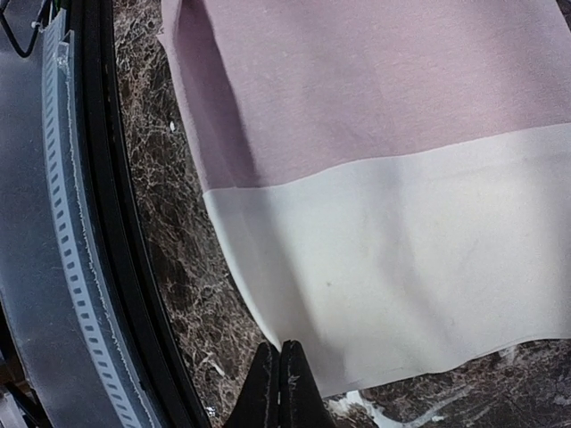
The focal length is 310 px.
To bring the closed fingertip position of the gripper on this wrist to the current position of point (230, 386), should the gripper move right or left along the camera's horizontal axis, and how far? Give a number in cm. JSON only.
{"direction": "left", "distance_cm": 2.6}

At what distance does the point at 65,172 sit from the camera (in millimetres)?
203

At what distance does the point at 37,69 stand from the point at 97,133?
0.18m

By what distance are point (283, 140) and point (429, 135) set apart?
1.96 inches

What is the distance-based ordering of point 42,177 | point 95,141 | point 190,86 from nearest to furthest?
point 190,86
point 95,141
point 42,177

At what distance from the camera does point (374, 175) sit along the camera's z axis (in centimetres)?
9.4

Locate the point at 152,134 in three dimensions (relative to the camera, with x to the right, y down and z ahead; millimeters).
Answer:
(-70, -45, 157)

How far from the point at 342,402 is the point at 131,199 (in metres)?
0.16

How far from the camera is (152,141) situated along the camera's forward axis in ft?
0.52

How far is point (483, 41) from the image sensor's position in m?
0.08

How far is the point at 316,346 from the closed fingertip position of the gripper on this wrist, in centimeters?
1.5

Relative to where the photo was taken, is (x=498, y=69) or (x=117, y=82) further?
(x=117, y=82)

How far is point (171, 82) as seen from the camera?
14.8cm

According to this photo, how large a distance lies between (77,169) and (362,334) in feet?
0.71

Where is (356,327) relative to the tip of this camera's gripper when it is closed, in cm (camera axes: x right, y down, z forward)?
(2.6, -1.4, 0.1)

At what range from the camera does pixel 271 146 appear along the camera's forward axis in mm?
106

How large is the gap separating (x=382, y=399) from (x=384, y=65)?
0.13 meters

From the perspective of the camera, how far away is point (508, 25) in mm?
71

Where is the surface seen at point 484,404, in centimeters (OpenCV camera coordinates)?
(8.7, 8.0, 9.1)

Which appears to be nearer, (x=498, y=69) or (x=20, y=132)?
(x=498, y=69)

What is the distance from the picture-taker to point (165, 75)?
150 millimetres

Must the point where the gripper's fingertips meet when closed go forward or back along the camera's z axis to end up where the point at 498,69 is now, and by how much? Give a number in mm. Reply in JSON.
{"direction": "back", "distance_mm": 19}

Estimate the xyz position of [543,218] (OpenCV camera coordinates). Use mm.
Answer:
(87, 1, 73)

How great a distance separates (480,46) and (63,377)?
0.46m

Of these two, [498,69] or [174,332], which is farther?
[174,332]

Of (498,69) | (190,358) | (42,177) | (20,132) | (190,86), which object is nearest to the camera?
(498,69)

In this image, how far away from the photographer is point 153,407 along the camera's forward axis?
0.19m
